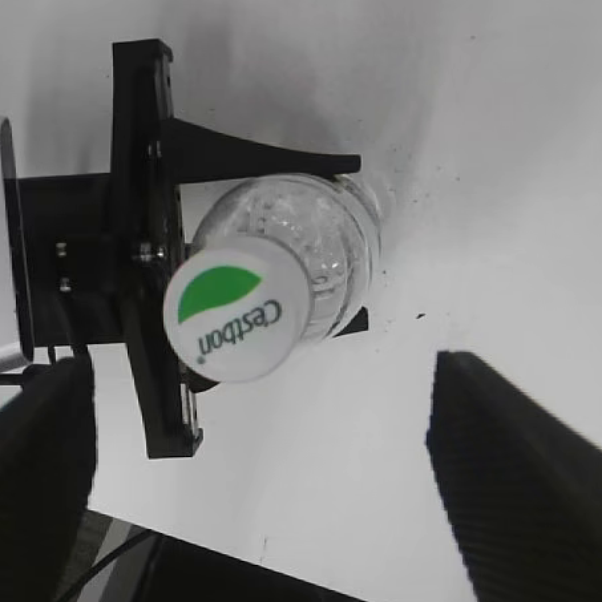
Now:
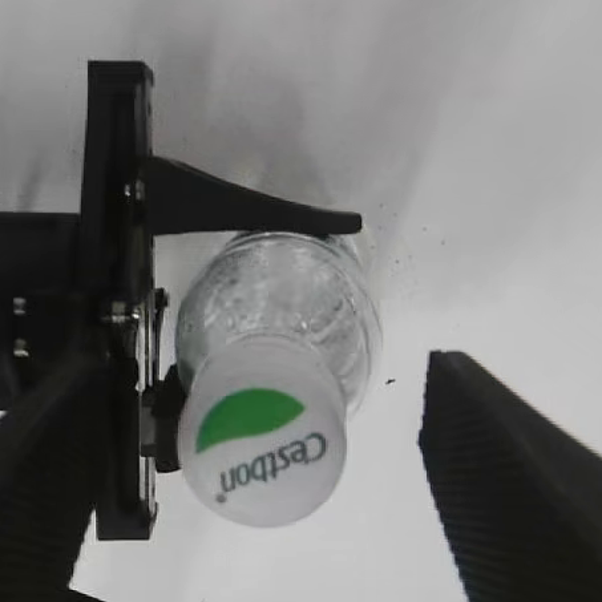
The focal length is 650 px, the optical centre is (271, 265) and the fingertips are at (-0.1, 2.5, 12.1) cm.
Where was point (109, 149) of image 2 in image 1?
[133, 116]
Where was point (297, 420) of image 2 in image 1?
[255, 290]
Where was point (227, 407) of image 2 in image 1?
[200, 282]
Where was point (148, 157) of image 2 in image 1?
[165, 120]
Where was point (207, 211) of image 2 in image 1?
[216, 161]
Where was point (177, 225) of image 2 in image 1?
[192, 175]
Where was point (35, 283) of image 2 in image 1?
[73, 229]
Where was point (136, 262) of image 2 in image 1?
[162, 211]
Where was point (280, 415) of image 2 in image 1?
[242, 286]
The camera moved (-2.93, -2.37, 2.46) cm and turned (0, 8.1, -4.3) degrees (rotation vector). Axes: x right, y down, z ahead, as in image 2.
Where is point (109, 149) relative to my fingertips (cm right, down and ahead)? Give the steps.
Same point in image 1: (133, 116)
Lens distortion: small
Without the rotation = (133, 116) rotated by (0, -8.1, 4.3) degrees = (46, 96)
Disparity in x = 46 - 109 = -63 px
Pixels from centre = 46 - 271 = -225 px
Depth = (focal length · move right - pixels from centre · move ahead) / disparity = (650 · (-2.93) - (-225) · 2.46) / (-63) = (-1904.5 - (-553.5)) / (-63) = -1351 / (-63) = 21.4 cm
Right of the camera = (x - centre x) · depth / focal length = (109 - 271) · 21.4 / 650 = -5.3 cm
Down from the camera = (y - centre y) · depth / focal length = (149 - 265) · 21.4 / 650 = -3.8 cm
From the fingertips = (right, down, depth) - fingertips = (-5.3, -3.8, 21.4) - (-0.1, 2.5, 12.1) = (-5.2, -6.3, 9.3) cm
Would the fingertips close on that exact spot? no
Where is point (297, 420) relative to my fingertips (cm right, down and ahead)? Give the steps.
Same point in image 1: (255, 290)
Lens distortion: small
Without the rotation = (255, 290) rotated by (0, -8.1, 4.3) degrees = (160, 286)
Disparity in x = 160 - 297 = -137 px
Pixels from centre = 160 - 271 = -111 px
Depth = (focal length · move right - pixels from centre · move ahead) / disparity = (650 · (-2.93) - (-111) · 2.46) / (-137) = (-1904.5 - (-273.06)) / (-137) = -1631.44 / (-137) = 11.9 cm
Right of the camera = (x - centre x) · depth / focal length = (297 - 271) · 11.9 / 650 = 0.5 cm
Down from the camera = (y - centre y) · depth / focal length = (420 - 265) · 11.9 / 650 = 2.8 cm
From the fingertips = (right, down, depth) - fingertips = (0.5, 2.8, 11.9) - (-0.1, 2.5, 12.1) = (0.6, 0.3, -0.2) cm
Would the fingertips close on that exact spot? yes
